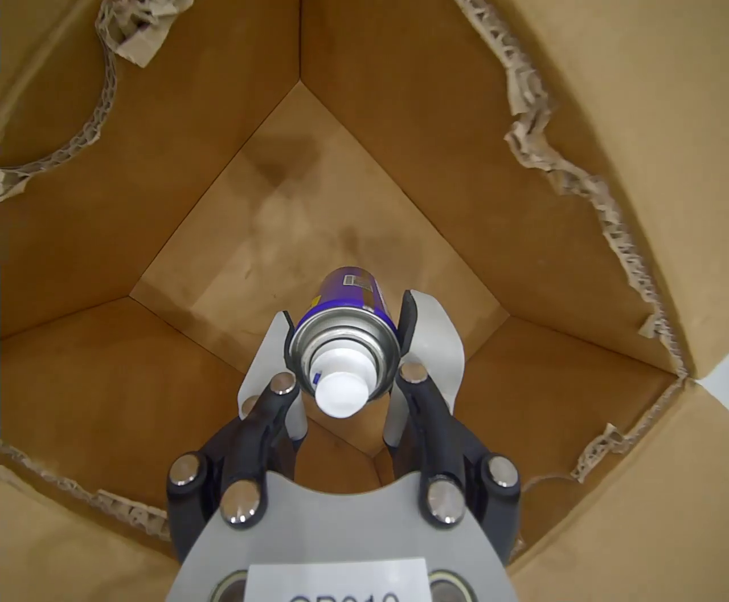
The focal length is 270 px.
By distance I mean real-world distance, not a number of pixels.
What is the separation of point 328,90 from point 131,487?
261mm

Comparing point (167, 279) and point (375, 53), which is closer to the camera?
point (375, 53)

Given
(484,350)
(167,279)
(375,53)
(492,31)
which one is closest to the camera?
(492,31)

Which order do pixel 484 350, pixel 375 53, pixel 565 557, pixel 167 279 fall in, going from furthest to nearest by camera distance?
pixel 484 350, pixel 167 279, pixel 565 557, pixel 375 53

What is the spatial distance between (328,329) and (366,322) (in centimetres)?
1.4

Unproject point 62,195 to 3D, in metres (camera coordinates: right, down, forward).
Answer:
(-0.119, -0.041, 0.101)

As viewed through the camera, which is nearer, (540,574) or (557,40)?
(557,40)

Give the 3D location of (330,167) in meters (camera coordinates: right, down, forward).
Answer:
(-0.025, -0.110, 0.233)

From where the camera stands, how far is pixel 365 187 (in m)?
0.242

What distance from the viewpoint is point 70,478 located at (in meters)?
0.103

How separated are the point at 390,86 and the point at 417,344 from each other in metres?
0.138

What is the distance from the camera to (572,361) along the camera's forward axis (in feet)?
0.703

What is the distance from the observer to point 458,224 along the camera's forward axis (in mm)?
219

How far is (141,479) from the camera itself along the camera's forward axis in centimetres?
12.6

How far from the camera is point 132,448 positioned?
13.4cm

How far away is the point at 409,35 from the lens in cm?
10.7

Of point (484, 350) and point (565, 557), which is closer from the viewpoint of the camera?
point (565, 557)

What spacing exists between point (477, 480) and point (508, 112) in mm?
130

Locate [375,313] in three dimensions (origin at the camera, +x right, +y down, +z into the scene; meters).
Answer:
(0.005, 0.006, 0.101)

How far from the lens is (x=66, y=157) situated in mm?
90

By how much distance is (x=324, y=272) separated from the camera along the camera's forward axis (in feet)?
0.826

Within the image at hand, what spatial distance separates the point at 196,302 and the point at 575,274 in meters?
0.280

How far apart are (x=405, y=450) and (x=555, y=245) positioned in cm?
14.0
